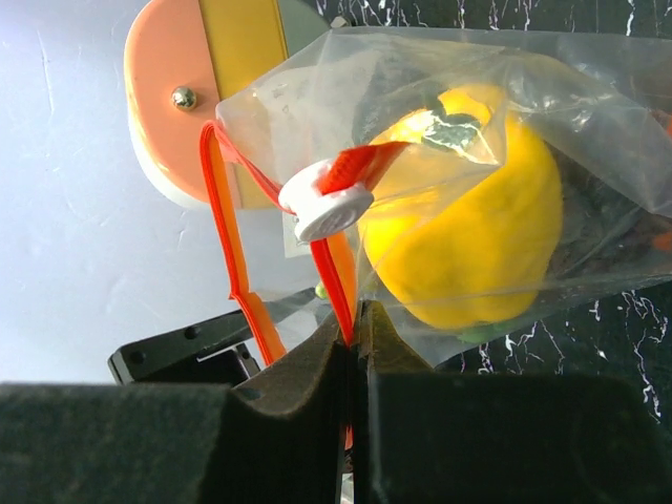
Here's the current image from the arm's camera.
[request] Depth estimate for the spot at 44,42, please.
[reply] 61.4 centimetres
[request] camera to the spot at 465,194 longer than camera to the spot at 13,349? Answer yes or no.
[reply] no
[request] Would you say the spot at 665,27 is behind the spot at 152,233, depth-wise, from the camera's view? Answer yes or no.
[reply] no
